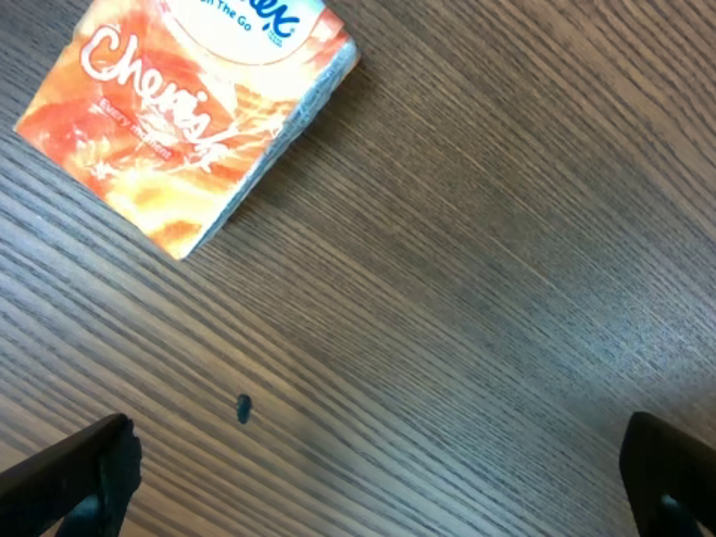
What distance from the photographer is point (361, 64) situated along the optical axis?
5.51 inches

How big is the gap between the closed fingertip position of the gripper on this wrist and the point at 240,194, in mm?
75

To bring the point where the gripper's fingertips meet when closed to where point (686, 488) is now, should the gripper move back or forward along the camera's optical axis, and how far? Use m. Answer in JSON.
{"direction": "back", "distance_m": 0.022}

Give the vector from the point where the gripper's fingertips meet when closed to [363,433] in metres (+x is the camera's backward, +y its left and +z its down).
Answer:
(-0.093, 0.002, 0.030)

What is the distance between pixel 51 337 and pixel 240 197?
96mm

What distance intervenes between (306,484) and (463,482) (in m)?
0.064

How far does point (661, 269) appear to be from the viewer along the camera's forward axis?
0.159m

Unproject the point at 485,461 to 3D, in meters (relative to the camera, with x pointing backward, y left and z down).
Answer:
(-0.191, -0.051, 0.078)

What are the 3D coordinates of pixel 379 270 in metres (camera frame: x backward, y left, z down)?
(-0.163, -0.007, 0.001)

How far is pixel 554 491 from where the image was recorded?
196 mm

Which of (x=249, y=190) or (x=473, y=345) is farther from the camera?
(x=473, y=345)

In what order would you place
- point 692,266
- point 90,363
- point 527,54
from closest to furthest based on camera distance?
point 527,54 < point 692,266 < point 90,363

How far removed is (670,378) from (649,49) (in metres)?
0.117

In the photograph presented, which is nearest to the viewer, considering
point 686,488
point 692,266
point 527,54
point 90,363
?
point 686,488

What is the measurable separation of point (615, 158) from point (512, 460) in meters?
0.121

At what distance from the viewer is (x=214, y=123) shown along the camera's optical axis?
0.396ft

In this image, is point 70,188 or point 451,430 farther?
point 451,430

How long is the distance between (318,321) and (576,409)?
0.104m

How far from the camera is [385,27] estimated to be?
0.136 metres

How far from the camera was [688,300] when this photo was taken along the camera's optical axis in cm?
16.3

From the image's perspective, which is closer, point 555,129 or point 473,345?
point 555,129

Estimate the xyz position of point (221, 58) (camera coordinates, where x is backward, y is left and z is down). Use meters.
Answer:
(-0.115, 0.032, -0.049)

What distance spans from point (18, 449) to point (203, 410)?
0.078 metres

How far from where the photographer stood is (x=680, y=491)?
0.074m

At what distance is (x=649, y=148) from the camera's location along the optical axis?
0.145 metres

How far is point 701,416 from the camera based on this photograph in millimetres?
181

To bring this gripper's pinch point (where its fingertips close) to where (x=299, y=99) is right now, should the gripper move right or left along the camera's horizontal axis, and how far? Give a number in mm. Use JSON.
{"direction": "left", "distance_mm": 18}
